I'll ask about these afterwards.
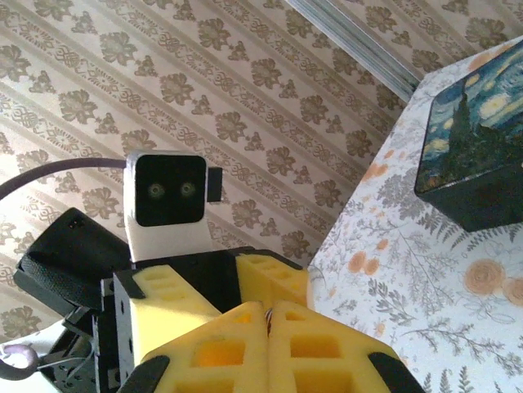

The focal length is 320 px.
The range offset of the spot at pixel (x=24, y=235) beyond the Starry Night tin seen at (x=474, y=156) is 309 mm.
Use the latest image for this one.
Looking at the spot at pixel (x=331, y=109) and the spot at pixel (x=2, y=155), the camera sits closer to the spot at pixel (x=2, y=155).
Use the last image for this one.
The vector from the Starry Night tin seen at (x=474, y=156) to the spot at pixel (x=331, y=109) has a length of 464 mm.
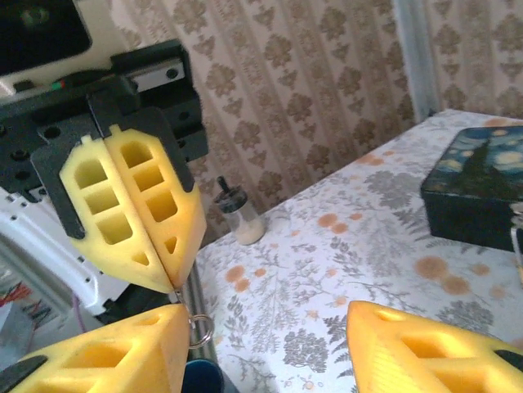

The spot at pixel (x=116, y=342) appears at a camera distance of 70 mm.
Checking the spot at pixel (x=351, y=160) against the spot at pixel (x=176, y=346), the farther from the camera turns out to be the spot at pixel (x=351, y=160).
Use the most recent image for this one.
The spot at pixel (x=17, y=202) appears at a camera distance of 369 mm.
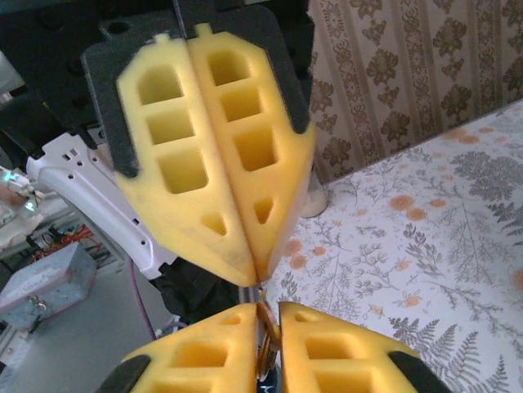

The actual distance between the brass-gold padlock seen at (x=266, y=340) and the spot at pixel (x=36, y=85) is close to 104 mm.
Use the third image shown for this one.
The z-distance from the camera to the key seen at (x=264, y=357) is 84 mm.
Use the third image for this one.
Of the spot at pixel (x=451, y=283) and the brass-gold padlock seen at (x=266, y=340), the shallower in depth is the brass-gold padlock seen at (x=266, y=340).
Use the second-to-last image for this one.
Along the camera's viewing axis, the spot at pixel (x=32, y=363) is 62 mm out.
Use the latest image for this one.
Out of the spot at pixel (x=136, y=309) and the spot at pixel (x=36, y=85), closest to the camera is the spot at pixel (x=36, y=85).
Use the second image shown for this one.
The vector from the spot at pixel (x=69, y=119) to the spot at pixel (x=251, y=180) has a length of 662 mm.
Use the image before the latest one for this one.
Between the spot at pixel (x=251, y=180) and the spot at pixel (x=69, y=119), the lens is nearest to the spot at pixel (x=69, y=119).
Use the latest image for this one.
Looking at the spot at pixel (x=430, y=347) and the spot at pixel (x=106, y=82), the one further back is the spot at pixel (x=430, y=347).
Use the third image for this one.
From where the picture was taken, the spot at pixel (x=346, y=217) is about 565 mm away.
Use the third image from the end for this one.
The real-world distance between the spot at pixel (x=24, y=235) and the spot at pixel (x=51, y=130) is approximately 213 mm.
